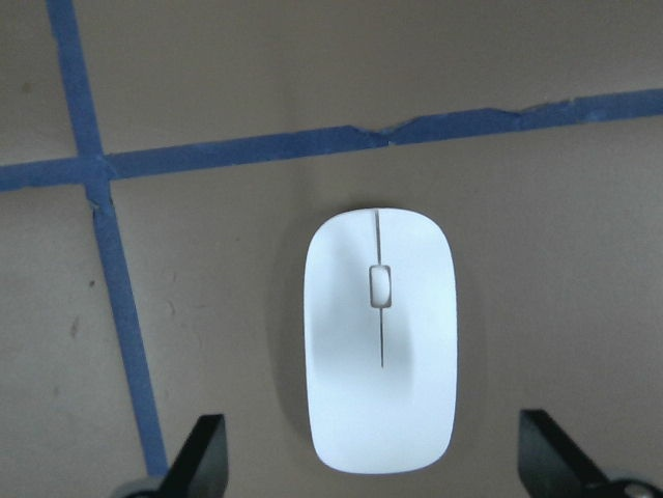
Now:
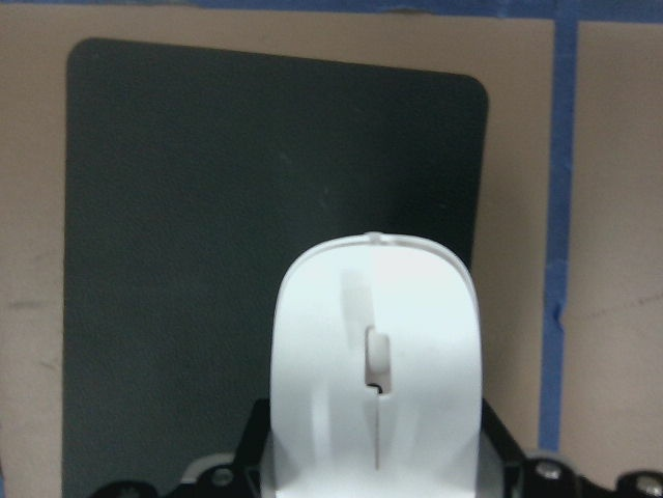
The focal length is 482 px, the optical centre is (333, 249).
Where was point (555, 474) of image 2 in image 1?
on the gripper
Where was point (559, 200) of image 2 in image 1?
out of view
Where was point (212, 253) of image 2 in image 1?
out of view
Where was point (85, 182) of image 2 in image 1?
out of view
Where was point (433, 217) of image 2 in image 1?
out of view
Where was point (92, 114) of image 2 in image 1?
out of view
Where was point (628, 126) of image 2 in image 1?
out of view
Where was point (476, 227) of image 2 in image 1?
out of view
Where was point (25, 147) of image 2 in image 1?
out of view
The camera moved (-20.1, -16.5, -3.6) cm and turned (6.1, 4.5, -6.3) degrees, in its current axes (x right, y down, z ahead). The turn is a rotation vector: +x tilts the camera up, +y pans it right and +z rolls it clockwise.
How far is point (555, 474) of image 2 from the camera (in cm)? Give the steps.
Same point in image 1: it moves with the camera, so can't triangulate
Estimated depth ≈ 10.6 cm
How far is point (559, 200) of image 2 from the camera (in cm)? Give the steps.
Same point in image 1: out of view, so can't triangulate
Estimated depth ≈ 20.3 cm
